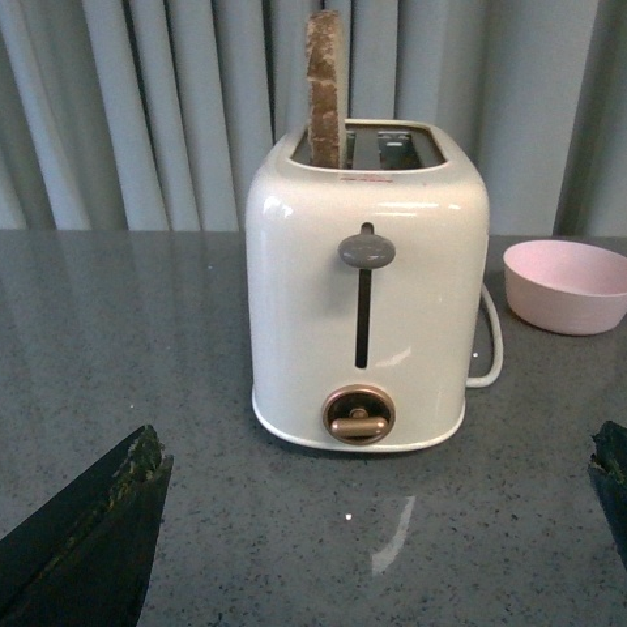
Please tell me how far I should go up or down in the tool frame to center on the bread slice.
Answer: A correction of 6.3 cm up.
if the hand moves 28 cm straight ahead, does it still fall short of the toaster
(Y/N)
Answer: N.
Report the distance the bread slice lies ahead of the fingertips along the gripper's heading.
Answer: Roughly 24.2 cm.
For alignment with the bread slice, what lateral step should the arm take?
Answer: Probably 0.7 cm to the left.
